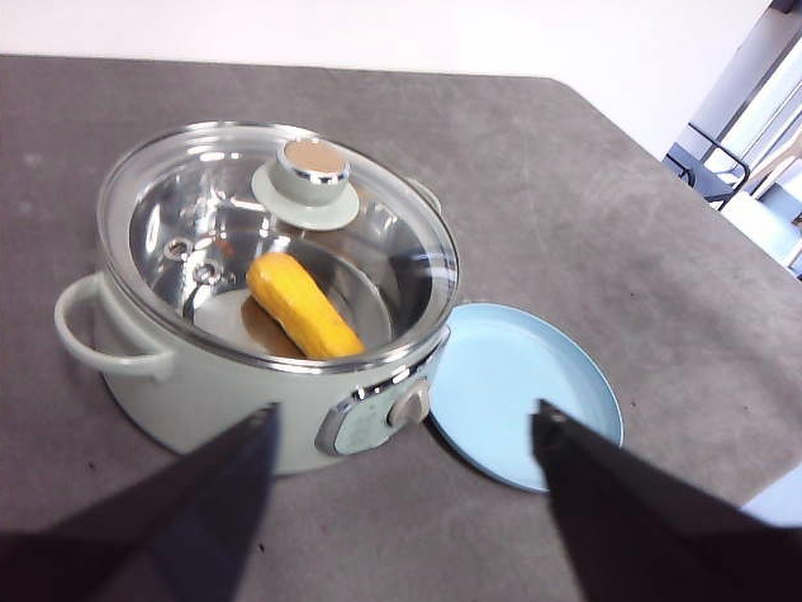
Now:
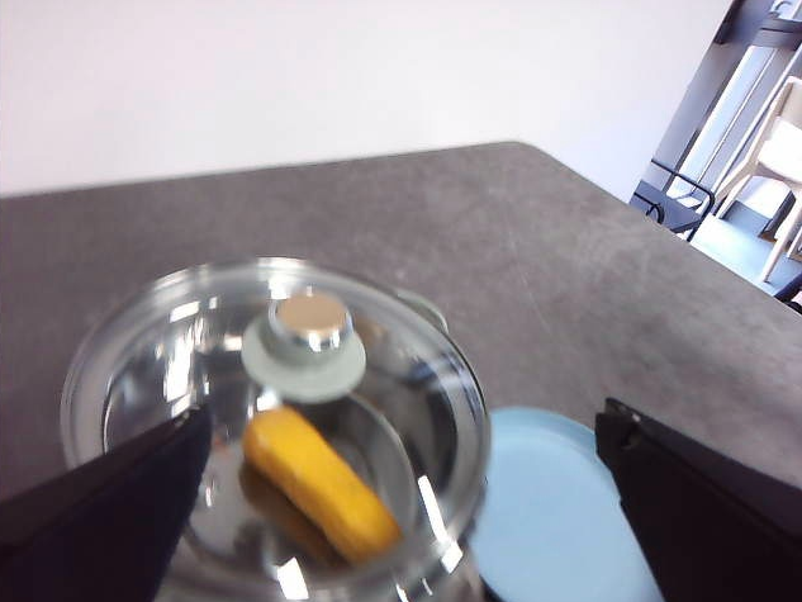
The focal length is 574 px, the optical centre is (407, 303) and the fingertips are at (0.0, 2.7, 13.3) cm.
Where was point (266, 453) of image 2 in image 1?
[266, 283]
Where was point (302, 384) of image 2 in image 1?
[300, 214]
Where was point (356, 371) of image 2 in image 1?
[349, 215]
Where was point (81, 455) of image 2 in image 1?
[112, 240]
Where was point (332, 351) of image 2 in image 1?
[329, 189]
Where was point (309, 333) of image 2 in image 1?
[312, 170]
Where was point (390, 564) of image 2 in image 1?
[353, 362]
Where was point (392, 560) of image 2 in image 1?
[355, 360]
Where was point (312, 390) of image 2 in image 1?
[309, 222]
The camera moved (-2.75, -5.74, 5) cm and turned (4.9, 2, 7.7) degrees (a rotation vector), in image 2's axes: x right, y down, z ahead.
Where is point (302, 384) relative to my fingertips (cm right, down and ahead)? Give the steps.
Match in image 1: (300, 214)
Lens distortion: small
With the camera's turn undone = (300, 214) rotated by (-4.9, -2, -7.7) degrees = (272, 280)
Shift in y = 280 - 384 = -104 px
Pixels from centre = 280 - 303 = -23 px
Depth = (focal length * move down - pixels from centre * move ahead) / shift = (574 * (-5.74) - (-23) * 5) / (-104) = (-3294.76 - (-115)) / (-104) = -3179.76 / (-104) = 30.6 cm
Right of the camera = (x - centre x) * depth / focal length = (302 - 407) * 30.6 / 574 = -5.6 cm
Down from the camera = (y - centre y) * depth / focal length = (384 - 303) * 30.6 / 574 = 4.3 cm
Offset = (right, down, depth) - fingertips = (-5.6, 4.3, 30.6) - (0.0, 2.7, 13.3) = (-5.6, 1.6, 17.3) cm
If I closed now, would that point be between the fingertips? no
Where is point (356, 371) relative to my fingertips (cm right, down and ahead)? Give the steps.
Match in image 1: (349, 215)
Lens distortion: small
With the camera's turn undone = (349, 215) rotated by (-4.9, -2, -7.7) degrees = (321, 274)
Shift in y = 274 - 371 = -97 px
Pixels from centre = 274 - 303 = -29 px
Depth = (focal length * move down - pixels from centre * move ahead) / shift = (574 * (-5.74) - (-29) * 5) / (-97) = (-3294.76 - (-145)) / (-97) = -3149.76 / (-97) = 32.5 cm
Right of the camera = (x - centre x) * depth / focal length = (356 - 407) * 32.5 / 574 = -2.9 cm
Down from the camera = (y - centre y) * depth / focal length = (371 - 303) * 32.5 / 574 = 3.9 cm
Offset = (right, down, depth) - fingertips = (-2.9, 3.9, 32.5) - (0.0, 2.7, 13.3) = (-2.9, 1.2, 19.2) cm
If I closed now, would that point be between the fingertips? no
